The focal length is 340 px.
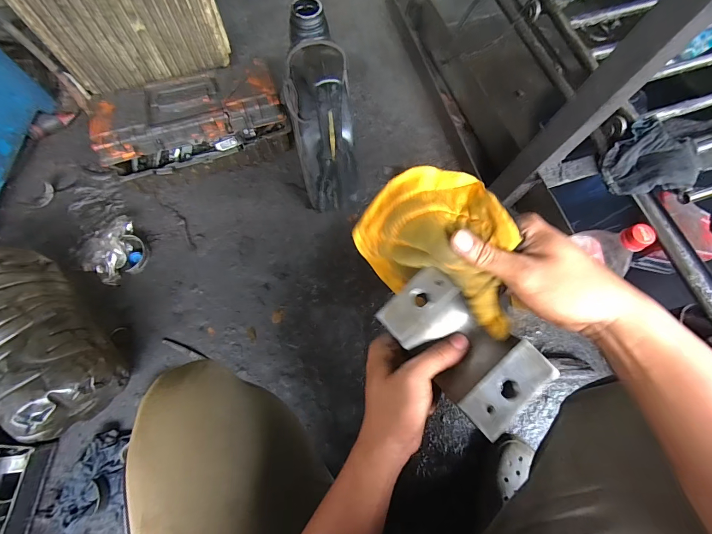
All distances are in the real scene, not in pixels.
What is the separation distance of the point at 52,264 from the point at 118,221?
0.140 m

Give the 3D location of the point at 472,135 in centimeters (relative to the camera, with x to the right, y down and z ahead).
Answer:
(28.5, -32.1, 81.9)

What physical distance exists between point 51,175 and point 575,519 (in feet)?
3.699

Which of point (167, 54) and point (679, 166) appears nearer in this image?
point (679, 166)

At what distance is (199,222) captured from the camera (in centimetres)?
76.0

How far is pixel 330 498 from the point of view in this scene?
0.273m

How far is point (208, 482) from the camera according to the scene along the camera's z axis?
0.923ft

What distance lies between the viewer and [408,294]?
0.280 meters

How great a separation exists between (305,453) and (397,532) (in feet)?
1.223

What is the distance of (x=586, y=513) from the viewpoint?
0.298 meters

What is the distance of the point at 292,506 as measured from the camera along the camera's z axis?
32.2 centimetres

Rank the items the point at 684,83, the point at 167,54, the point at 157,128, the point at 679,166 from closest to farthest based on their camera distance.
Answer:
1. the point at 679,166
2. the point at 157,128
3. the point at 167,54
4. the point at 684,83

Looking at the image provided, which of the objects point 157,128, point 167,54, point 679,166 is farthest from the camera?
point 167,54

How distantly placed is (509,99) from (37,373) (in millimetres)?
1087

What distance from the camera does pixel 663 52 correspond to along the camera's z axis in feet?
1.365

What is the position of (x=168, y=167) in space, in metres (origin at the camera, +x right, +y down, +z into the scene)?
(-0.396, -0.211, 0.709)

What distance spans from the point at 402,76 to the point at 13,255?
0.928 metres

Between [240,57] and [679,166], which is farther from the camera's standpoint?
[240,57]

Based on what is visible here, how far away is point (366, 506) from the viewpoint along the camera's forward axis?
261mm

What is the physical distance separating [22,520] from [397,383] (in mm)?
708

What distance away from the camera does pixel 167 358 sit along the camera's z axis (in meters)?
0.652

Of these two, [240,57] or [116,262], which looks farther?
[240,57]

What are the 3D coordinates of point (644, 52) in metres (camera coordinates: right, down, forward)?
(0.365, -0.272, 0.425)
